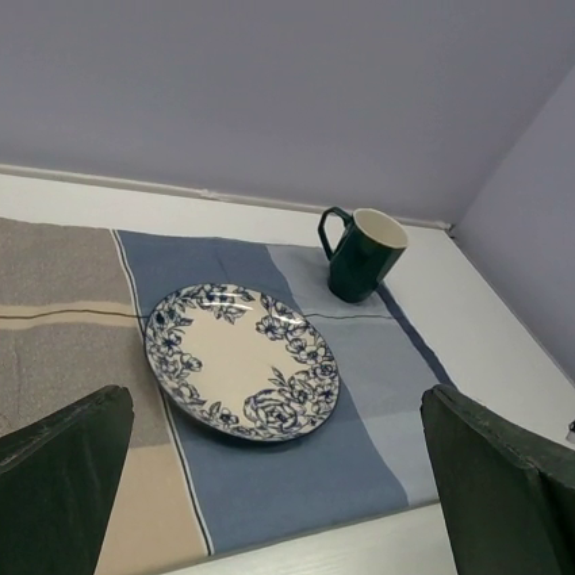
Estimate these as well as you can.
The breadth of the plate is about 21.3 centimetres.
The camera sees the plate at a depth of 57.4 centimetres.
